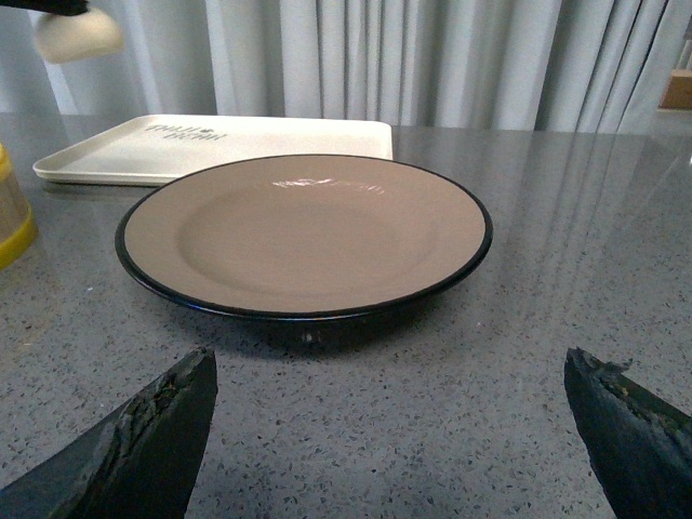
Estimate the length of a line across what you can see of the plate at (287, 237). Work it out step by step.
Real span ≈ 20.8 cm
Edge pixels: (116, 237), (491, 237)
Span in pixels = 491 - 116 = 375 px
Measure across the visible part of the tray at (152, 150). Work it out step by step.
Real span ≈ 38.7 cm
Edge pixels: (63, 150), (391, 150)
Span in pixels = 391 - 63 = 328 px
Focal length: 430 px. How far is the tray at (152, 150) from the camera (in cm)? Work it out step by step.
Distance from the camera = focal length · real span / span in pixels = 430 · 38.7 / 328 = 50.7 cm
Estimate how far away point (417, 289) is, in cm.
20.2
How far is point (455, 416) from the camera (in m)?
0.195
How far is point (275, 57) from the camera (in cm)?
67.4
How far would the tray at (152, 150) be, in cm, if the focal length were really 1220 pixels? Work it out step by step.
Distance from the camera = focal length · real span / span in pixels = 1220 · 38.7 / 328 = 143.9 cm
